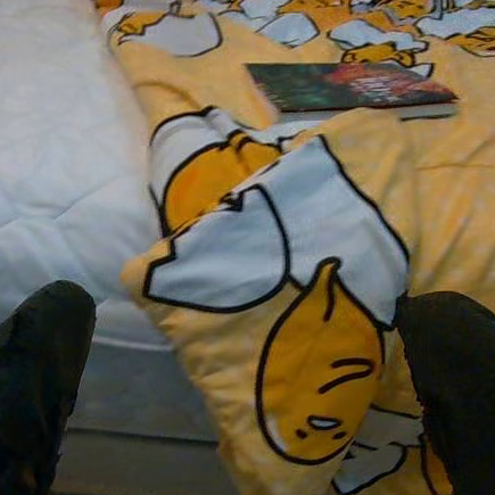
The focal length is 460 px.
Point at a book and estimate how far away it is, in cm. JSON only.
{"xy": [307, 91], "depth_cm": 47.2}
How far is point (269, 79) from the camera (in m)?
0.498
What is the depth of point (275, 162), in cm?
35.5
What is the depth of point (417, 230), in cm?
35.1
